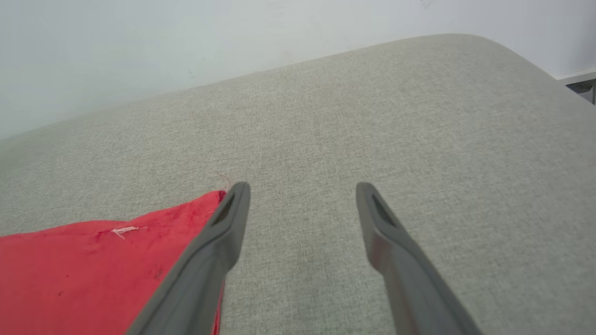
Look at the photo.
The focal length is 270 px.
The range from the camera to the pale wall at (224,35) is 0.507 metres.
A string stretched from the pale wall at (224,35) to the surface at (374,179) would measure 0.448 metres.
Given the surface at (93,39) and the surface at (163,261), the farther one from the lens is the surface at (93,39).
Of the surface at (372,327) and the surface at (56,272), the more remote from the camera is the surface at (56,272).
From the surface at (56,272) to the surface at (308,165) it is 0.200 metres.
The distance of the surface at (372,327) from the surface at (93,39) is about 0.628 metres.
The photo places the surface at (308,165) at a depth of 0.213 metres.
